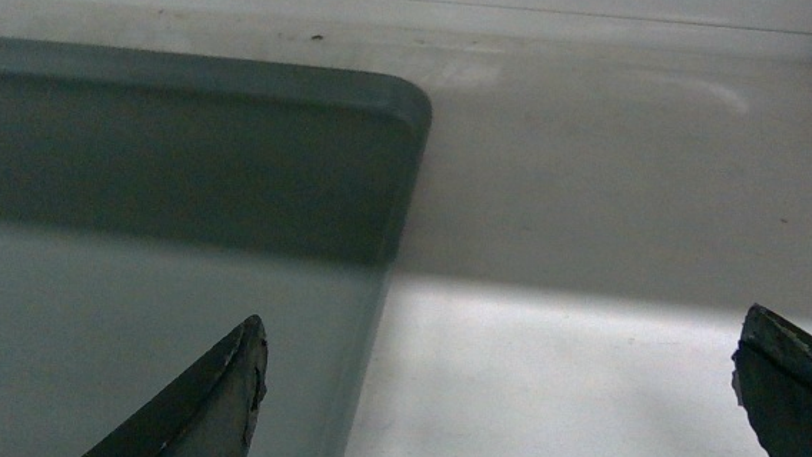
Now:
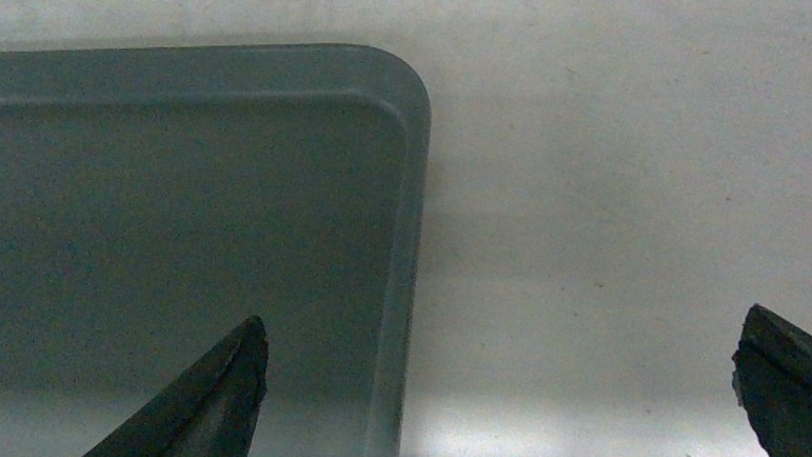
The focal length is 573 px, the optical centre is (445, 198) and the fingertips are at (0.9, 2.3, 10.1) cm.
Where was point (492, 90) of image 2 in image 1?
[474, 118]
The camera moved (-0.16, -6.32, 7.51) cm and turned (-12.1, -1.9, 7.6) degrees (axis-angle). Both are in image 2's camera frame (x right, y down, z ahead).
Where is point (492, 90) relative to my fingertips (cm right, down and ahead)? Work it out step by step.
Same point in image 1: (474, 118)
Lens distortion: small
Corrected for the turn = (474, 118) rotated by (12.1, 1.9, -7.6) degrees = (475, -16)
Parallax in y = -16 - 90 = -106 px
Pixels from centre = -16 - 198 = -214 px
Depth = (focal length * move down - pixels from centre * move ahead) / parallax = (573 * (-6.32) - (-214) * 7.51) / (-106) = (-3621.36 - (-1607.14)) / (-106) = -2014.22 / (-106) = 19.0 cm
Right of the camera = (x - centre x) * depth / focal length = (492 - 445) * 19.0 / 573 = 1.6 cm
Down from the camera = (y - centre y) * depth / focal length = (90 - 198) * 19.0 / 573 = -3.6 cm
Offset = (right, down, depth) - fingertips = (1.6, -3.6, 19.0) - (0.9, 2.3, 10.1) = (0.7, -5.9, 8.9) cm
Between the fingers? no
